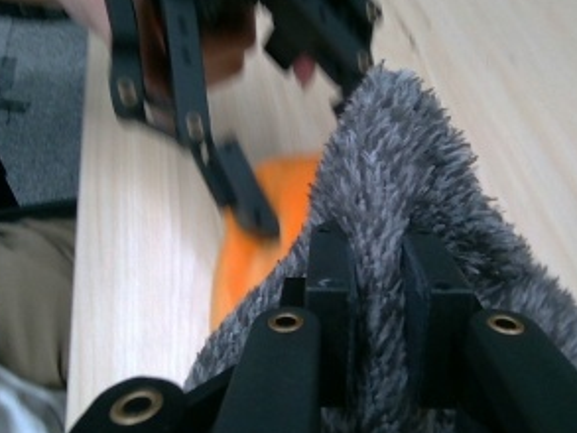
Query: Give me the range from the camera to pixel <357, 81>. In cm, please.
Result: 17.0
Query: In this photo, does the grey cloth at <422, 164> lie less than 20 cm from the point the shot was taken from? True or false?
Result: True
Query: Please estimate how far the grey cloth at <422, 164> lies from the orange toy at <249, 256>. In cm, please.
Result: 6.7
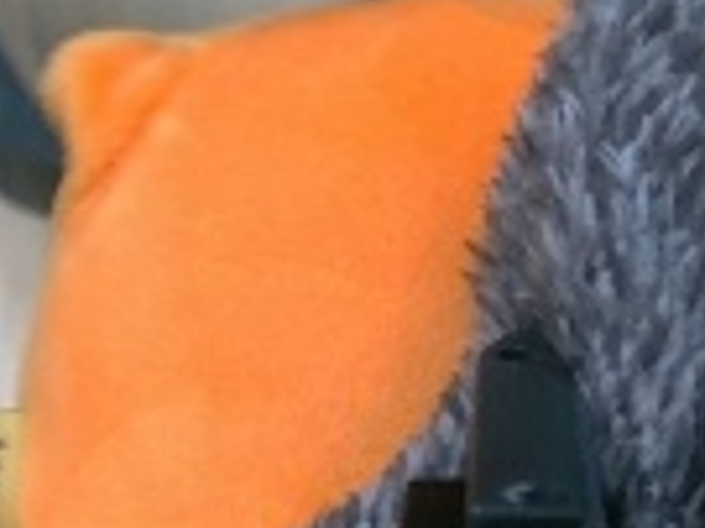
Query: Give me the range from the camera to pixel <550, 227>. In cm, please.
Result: 9.3
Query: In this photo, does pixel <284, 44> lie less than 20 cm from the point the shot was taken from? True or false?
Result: True
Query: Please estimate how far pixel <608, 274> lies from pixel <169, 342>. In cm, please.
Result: 5.1
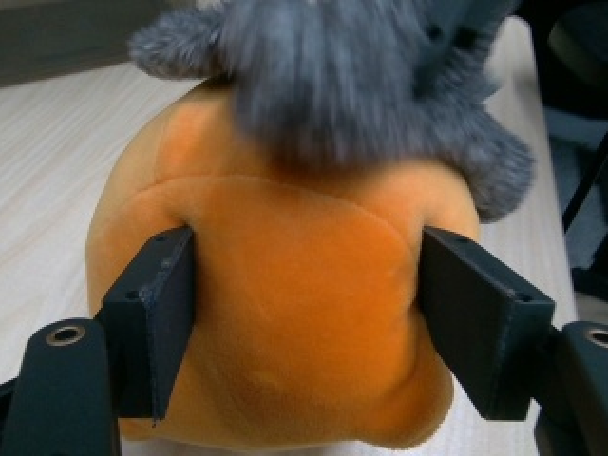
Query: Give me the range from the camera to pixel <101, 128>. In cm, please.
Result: 24.9
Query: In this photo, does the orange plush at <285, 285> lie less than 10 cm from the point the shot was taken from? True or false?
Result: True
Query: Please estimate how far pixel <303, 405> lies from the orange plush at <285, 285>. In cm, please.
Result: 2.7
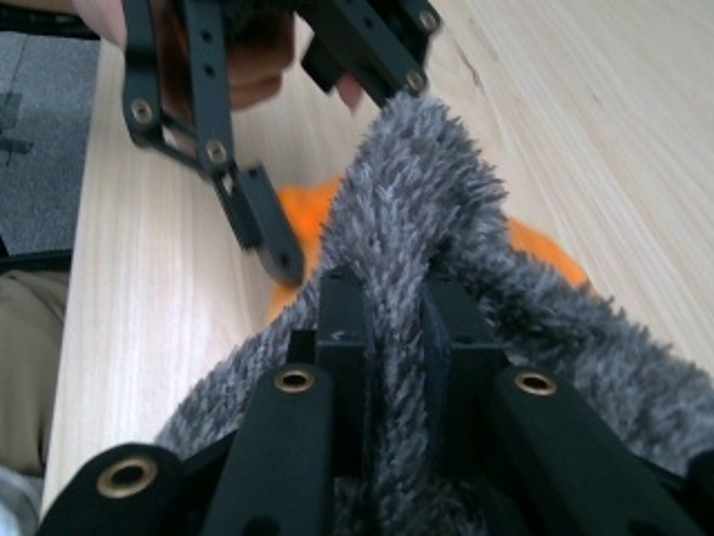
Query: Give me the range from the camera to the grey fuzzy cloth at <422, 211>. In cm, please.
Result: 9.0
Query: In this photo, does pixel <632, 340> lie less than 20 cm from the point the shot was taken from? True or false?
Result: True
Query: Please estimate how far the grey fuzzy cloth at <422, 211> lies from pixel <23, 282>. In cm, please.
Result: 34.1
